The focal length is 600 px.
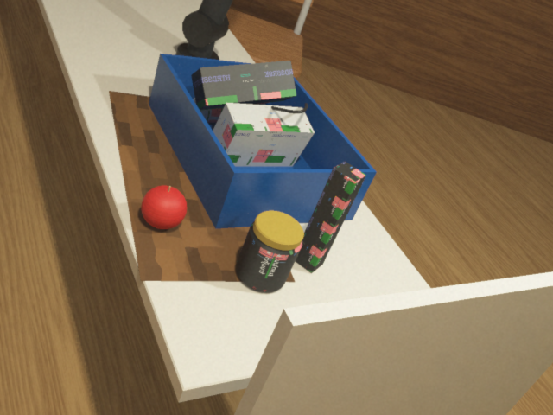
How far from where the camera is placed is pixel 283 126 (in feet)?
3.83

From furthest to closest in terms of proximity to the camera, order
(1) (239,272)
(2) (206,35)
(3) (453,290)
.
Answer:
(2) (206,35), (1) (239,272), (3) (453,290)

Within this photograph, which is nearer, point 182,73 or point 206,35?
point 182,73

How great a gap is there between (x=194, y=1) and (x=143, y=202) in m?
1.12

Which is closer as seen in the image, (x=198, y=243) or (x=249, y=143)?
(x=198, y=243)

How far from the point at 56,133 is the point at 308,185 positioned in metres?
1.40

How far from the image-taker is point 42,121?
2.20m

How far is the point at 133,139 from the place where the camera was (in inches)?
45.89

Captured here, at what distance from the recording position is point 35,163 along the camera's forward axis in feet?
6.55

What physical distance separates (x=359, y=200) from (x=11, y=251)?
1037mm

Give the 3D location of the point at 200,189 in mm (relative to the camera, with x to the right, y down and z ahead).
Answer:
(-137, -32, 1079)

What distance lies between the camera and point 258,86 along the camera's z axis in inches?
46.48

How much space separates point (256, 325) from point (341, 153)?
44.9 centimetres

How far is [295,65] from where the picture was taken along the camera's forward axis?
2.15 meters

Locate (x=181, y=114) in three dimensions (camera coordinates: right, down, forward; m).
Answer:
(-0.180, -0.176, 1.140)

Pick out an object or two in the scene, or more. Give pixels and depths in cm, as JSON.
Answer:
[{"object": "box", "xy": [243, 84], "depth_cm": 116.8}, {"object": "jar", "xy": [270, 251], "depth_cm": 89.1}]

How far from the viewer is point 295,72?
6.930 ft
